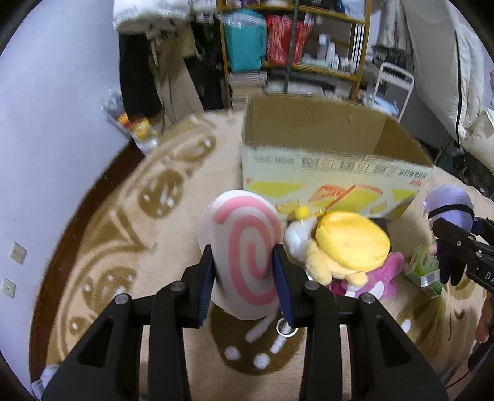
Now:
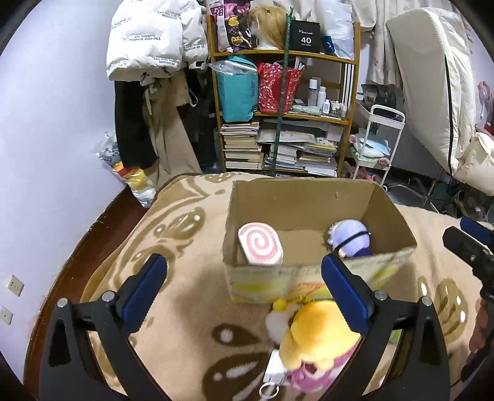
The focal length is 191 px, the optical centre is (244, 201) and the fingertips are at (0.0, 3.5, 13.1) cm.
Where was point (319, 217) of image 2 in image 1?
[333, 142]
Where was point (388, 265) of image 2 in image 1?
[409, 182]
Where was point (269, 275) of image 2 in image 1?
[291, 165]
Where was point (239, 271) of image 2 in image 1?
[259, 157]
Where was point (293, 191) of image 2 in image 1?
[307, 110]
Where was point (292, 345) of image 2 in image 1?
[320, 256]
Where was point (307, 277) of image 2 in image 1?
[331, 175]
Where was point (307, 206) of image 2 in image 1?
[321, 128]
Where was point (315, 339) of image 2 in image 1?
[347, 244]
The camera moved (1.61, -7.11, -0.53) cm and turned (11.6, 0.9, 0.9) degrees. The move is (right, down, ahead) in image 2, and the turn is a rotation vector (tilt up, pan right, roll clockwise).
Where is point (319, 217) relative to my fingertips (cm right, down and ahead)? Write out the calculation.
In image 1: (333, 142)
Lens distortion: too large to triangulate
Depth by eye ≈ 31.7 cm
Right of the camera ≈ 13.1 cm
Down from the camera ≈ 2.9 cm
From the fingertips = (right, down, depth) - fingertips = (13.1, 2.9, 31.7) - (0.0, 3.5, 13.1) = (13.1, -0.6, 18.6) cm
Would the fingertips close on that exact spot? no
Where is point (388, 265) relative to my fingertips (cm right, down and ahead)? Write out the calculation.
In image 1: (409, 182)
Lens distortion: too large to triangulate
Depth by eye ≈ 17.5 cm
Right of the camera ≈ 17.8 cm
Down from the camera ≈ 7.9 cm
From the fingertips = (right, down, depth) - fingertips = (17.8, 7.9, 17.5) - (0.0, 3.5, 13.1) = (17.8, 4.4, 4.4) cm
Would the fingertips close on that exact spot? no
